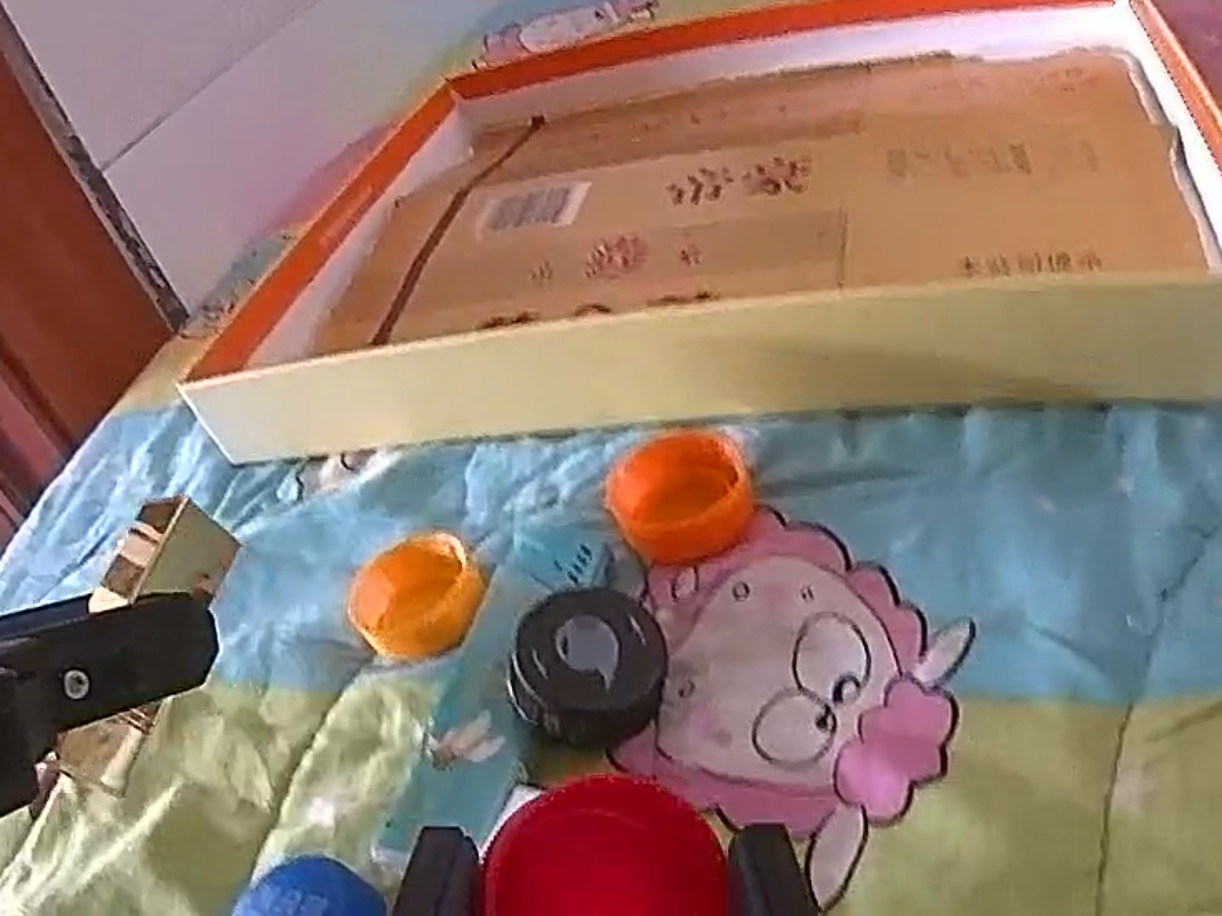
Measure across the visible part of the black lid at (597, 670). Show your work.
True span ≈ 2.9 cm
Edges: (509, 670), (665, 670)
Span in pixels = 665 - 509 = 156 px
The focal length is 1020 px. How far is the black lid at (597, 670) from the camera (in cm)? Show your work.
Distance = focal length * true span / span in pixels = 1020 * 2.9 / 156 = 19.0 cm
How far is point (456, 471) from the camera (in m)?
0.264
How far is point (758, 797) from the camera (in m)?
0.173
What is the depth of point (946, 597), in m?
0.186
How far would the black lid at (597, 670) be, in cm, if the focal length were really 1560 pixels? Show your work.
Distance = focal length * true span / span in pixels = 1560 * 2.9 / 156 = 29.0 cm
